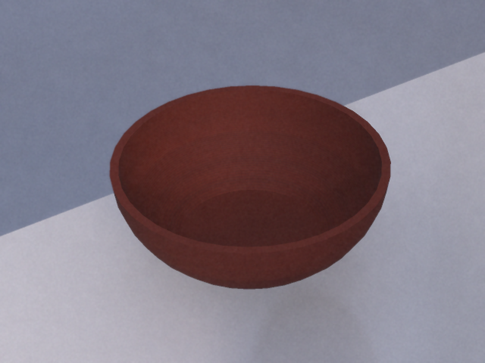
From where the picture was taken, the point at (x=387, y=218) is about 43.0 cm away.
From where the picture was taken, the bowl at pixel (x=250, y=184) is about 43.9 cm away.
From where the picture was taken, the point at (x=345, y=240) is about 37.4 cm away.
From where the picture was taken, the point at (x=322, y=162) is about 43.2 cm away.
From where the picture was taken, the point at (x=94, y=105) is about 175.6 cm away.
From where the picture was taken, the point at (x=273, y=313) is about 39.1 cm away.
